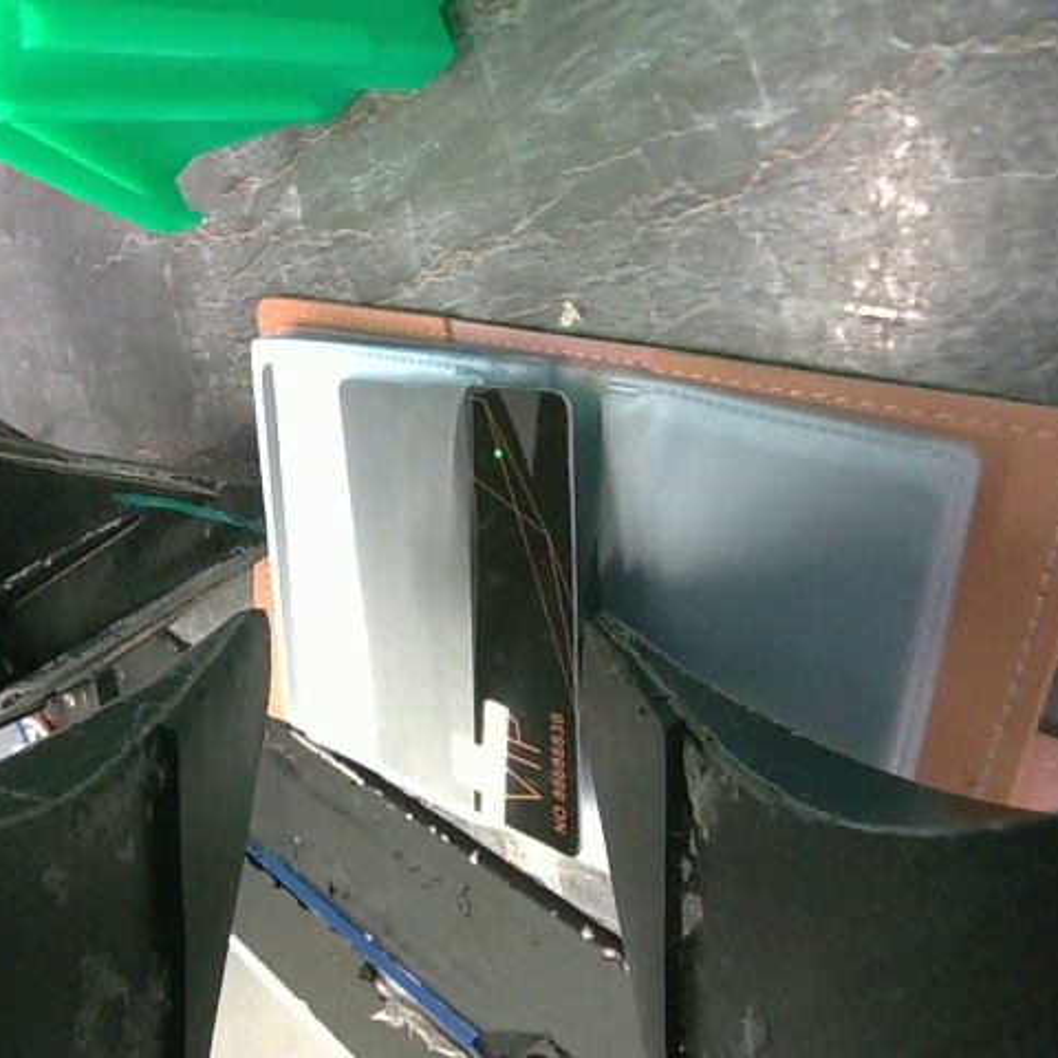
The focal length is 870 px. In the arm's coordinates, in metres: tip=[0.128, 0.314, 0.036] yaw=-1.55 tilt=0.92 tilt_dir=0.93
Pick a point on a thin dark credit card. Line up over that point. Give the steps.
Thin dark credit card: at (519, 428)
Spot straight below the gripper: (475, 609)
Offset right in the image: about 0.008 m
Offset up in the image: about 0.035 m
Image right, in the arm's axes = (cos(yaw), sin(yaw)) = (cos(-1.55), sin(-1.55)) = (0.021, -1.000)
Image up, in the arm's axes = (-sin(yaw), cos(yaw)) = (1.000, 0.021)
Move = offset right * image right + offset up * image up = 0.008 * (0.021, -1.000) + 0.035 * (1.000, 0.021) = (0.035, -0.007) m
Goal = tip + move = (0.128, 0.314) + (0.035, -0.007) = (0.163, 0.307) m
Distance to move = sqrt(0.035^2 + (-0.007)^2) = 0.036 m
Lined up already (within 0.02 m)? 0.036 >= 0.02, so no
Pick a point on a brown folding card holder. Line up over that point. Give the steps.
Brown folding card holder: at (1048, 457)
Spot straight below the gripper: (475, 609)
Offset right in the image: about 0.078 m
Offset up in the image: about 0.042 m
Image right, in the arm's axes = (cos(yaw), sin(yaw)) = (cos(-1.55), sin(-1.55)) = (0.021, -1.000)
Image up, in the arm's axes = (-sin(yaw), cos(yaw)) = (1.000, 0.021)
Move = offset right * image right + offset up * image up = 0.078 * (0.021, -1.000) + 0.042 * (1.000, 0.021) = (0.044, -0.077) m
Goal = tip + move = (0.128, 0.314) + (0.044, -0.077) = (0.172, 0.237) m
Distance to move = sqrt(0.044^2 + (-0.077)^2) = 0.089 m
Lined up already (within 0.02 m)? 0.089 >= 0.02, so no
